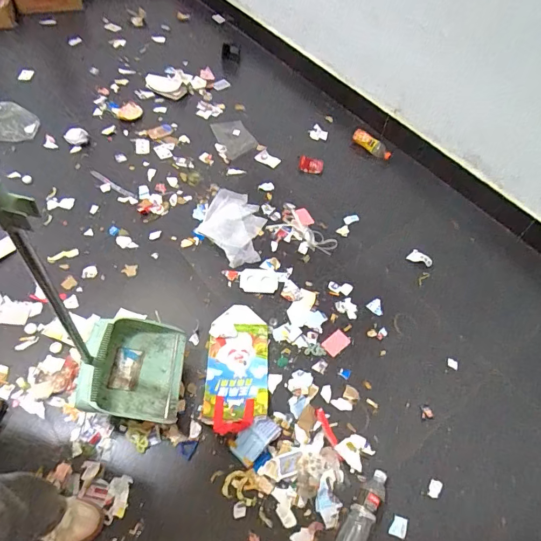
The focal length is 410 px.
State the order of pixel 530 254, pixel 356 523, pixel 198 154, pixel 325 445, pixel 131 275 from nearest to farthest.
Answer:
pixel 356 523
pixel 325 445
pixel 131 275
pixel 530 254
pixel 198 154

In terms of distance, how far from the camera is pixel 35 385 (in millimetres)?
1183

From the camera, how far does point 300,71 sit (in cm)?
214.1

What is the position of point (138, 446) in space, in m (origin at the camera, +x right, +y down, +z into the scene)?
(-0.361, 0.481, 1.117)

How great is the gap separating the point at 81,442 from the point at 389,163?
61.96 inches

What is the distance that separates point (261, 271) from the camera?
57.56 inches

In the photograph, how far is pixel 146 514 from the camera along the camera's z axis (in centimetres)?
103.9

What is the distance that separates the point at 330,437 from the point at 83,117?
1.864m

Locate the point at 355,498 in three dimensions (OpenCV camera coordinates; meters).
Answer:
(0.222, 0.596, 1.072)

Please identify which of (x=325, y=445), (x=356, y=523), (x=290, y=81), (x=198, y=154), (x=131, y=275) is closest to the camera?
(x=356, y=523)

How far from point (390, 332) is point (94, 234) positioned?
3.695 ft

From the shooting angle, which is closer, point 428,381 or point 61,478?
point 61,478

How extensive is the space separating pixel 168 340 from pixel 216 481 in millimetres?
397

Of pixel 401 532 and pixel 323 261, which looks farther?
pixel 323 261

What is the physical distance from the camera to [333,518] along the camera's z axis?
1.050 metres

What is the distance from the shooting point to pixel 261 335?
1.330 metres

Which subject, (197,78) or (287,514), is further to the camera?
(197,78)

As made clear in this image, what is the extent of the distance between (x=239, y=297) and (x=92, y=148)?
1004 mm

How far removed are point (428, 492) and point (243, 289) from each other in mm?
816

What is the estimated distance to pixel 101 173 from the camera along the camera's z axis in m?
1.732

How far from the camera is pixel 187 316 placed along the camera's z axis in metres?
1.345

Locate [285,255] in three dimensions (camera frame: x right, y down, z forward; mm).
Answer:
(57, -57, 1530)

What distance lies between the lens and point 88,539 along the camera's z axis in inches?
37.67
